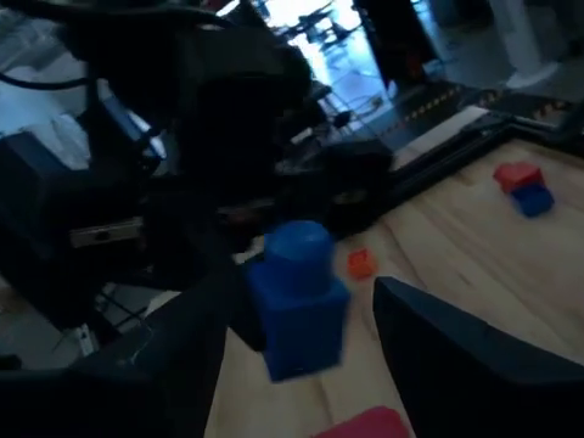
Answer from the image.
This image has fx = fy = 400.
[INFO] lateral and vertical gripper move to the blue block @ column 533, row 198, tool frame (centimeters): 28 right / 7 down
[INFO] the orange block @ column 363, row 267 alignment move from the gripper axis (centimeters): 11 right / 18 down
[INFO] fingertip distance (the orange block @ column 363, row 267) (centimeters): 42
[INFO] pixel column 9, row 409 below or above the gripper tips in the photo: below
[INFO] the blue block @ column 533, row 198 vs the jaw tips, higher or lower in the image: higher
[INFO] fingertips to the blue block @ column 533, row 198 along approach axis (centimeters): 32
